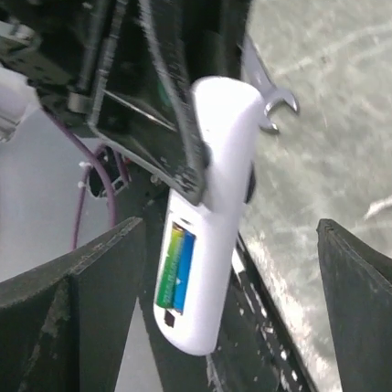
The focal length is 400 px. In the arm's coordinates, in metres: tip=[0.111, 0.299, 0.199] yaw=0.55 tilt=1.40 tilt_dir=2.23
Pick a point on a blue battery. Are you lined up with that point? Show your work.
Blue battery: at (184, 270)
Going straight down, the gripper lands at: (370, 306)
Offset right in the image ~ -0.048 m
Offset up in the image ~ -0.002 m
Image right, in the arm's axes = (cos(yaw), sin(yaw)) = (cos(0.55), sin(0.55)) = (0.853, 0.523)
Image up, in the arm's axes = (-sin(yaw), cos(yaw)) = (-0.523, 0.853)
Move = offset right * image right + offset up * image up = -0.048 * (0.853, 0.523) + (-0.002) * (-0.523, 0.853) = (-0.040, -0.027) m
Target = tip + move = (0.111, 0.299) + (-0.040, -0.027) = (0.071, 0.272) m
Distance to move = sqrt((-0.040)**2 + (-0.027)**2) = 0.048 m
Lined up (within 0.02 m)? 0.048 >= 0.02, so no
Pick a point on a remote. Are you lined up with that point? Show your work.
Remote: at (220, 195)
Going straight down, the gripper lands at: (370, 306)
Offset right in the image ~ -0.017 m
Offset up in the image ~ 0.024 m
Image right, in the arm's axes = (cos(yaw), sin(yaw)) = (cos(0.55), sin(0.55)) = (0.853, 0.523)
Image up, in the arm's axes = (-sin(yaw), cos(yaw)) = (-0.523, 0.853)
Move = offset right * image right + offset up * image up = -0.017 * (0.853, 0.523) + 0.024 * (-0.523, 0.853) = (-0.027, 0.012) m
Target = tip + move = (0.111, 0.299) + (-0.027, 0.012) = (0.084, 0.311) m
Distance to move = sqrt((-0.027)**2 + 0.012**2) = 0.030 m
Lined up (within 0.02 m)? 0.030 >= 0.02, so no
